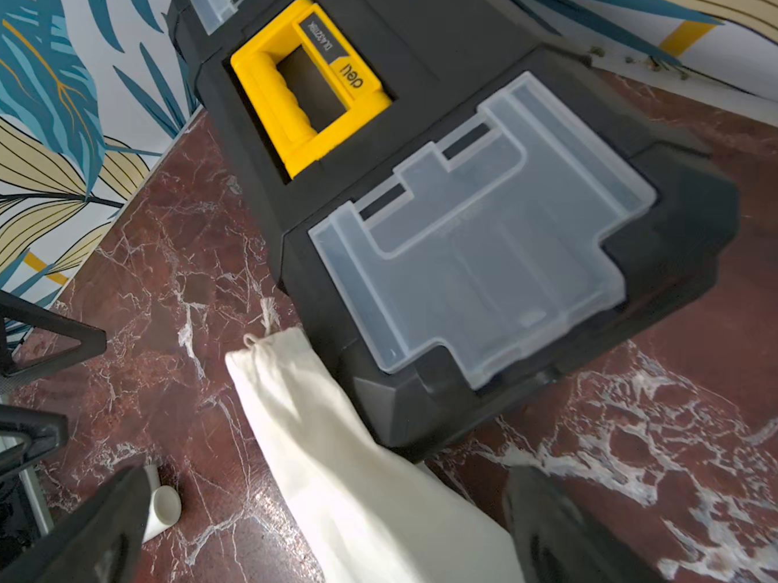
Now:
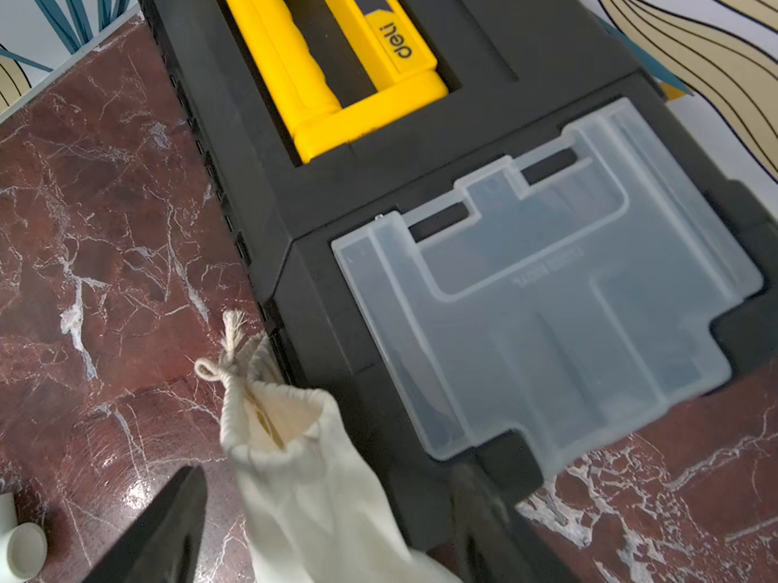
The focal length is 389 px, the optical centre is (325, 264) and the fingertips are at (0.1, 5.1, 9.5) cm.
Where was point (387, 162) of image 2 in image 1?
[346, 166]
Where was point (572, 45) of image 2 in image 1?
[484, 41]
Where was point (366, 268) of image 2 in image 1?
[331, 245]
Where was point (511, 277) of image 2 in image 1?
[434, 232]
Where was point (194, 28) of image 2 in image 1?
[219, 106]
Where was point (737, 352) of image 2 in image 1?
[625, 262]
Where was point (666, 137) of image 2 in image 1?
[563, 94]
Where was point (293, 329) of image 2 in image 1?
[295, 300]
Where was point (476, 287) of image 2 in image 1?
[409, 244]
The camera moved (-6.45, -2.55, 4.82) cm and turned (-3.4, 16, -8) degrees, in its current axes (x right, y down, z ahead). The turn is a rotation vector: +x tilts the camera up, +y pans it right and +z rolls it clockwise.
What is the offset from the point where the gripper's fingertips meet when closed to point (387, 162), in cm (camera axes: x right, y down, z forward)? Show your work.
Same point in image 1: (346, 166)
Lens distortion: small
Without the rotation = (346, 166) rotated by (3.4, -16, 8) degrees = (251, 135)
Disparity in x = 251 - 387 = -136 px
Pixels from centre = 251 - 325 = -74 px
Depth = (focal length * move right - pixels from centre * move ahead) / disparity = (389 * (-6.45) - (-74) * 4.82) / (-136) = (-2509.05 - (-356.68)) / (-136) = -2152.37 / (-136) = 15.8 cm
Right of the camera ≈ 2.5 cm
Down from the camera ≈ -3.9 cm
From the fingertips = (right, down, depth) - fingertips = (2.5, -3.9, 15.8) - (0.1, 5.1, 9.5) = (2.4, -9.0, 6.3) cm
Between the fingers? no
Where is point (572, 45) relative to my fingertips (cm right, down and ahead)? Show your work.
Same point in image 1: (484, 41)
Lens distortion: small
Without the rotation = (484, 41) rotated by (3.4, -16, 8) degrees = (400, 45)
Disparity in x = 400 - 572 = -172 px
Pixels from centre = 400 - 325 = 75 px
Depth = (focal length * move right - pixels from centre * move ahead) / disparity = (389 * (-6.45) - 75 * 4.82) / (-172) = (-2509.05 - 361.5) / (-172) = -2870.55 / (-172) = 16.7 cm
Right of the camera ≈ 10.6 cm
Down from the camera ≈ -8.8 cm
From the fingertips = (right, down, depth) - fingertips = (10.6, -8.8, 16.7) - (0.1, 5.1, 9.5) = (10.5, -13.9, 7.2) cm
Between the fingers? no
